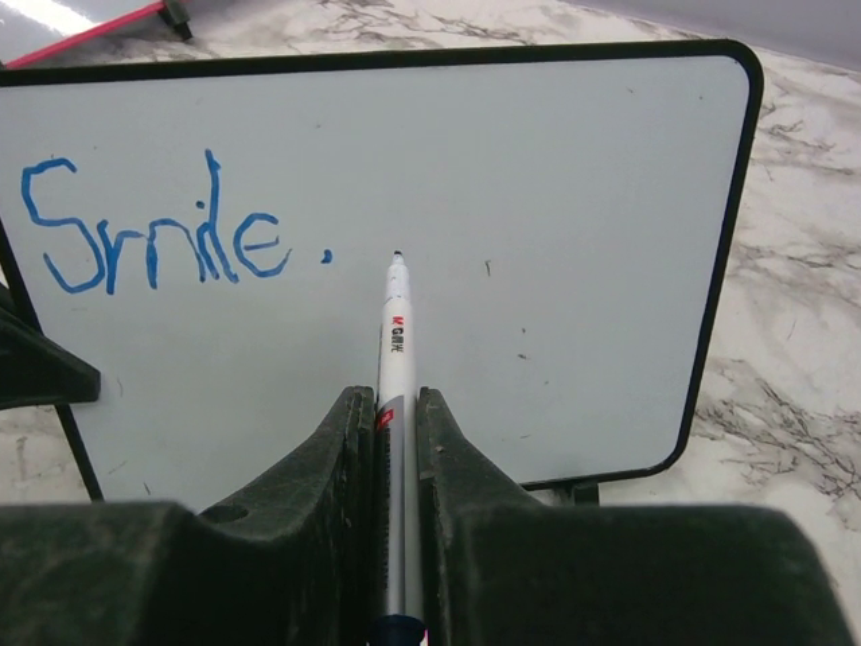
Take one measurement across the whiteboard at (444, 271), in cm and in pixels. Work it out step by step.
Actual size ≈ 29.9 cm
Edge pixels: (16, 294), (725, 257)
Size in the image = sqrt((725 - 16)^2 + (294 - 257)^2) = 710 px
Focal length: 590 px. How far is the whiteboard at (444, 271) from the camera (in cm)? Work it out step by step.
Depth = focal length * actual size / size in the image = 590 * 29.9 / 710 = 24.8 cm
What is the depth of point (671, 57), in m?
0.218
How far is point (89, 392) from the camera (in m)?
0.249
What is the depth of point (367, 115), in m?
0.218
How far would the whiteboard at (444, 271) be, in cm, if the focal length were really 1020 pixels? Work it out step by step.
Depth = focal length * actual size / size in the image = 1020 * 29.9 / 710 = 43.0 cm
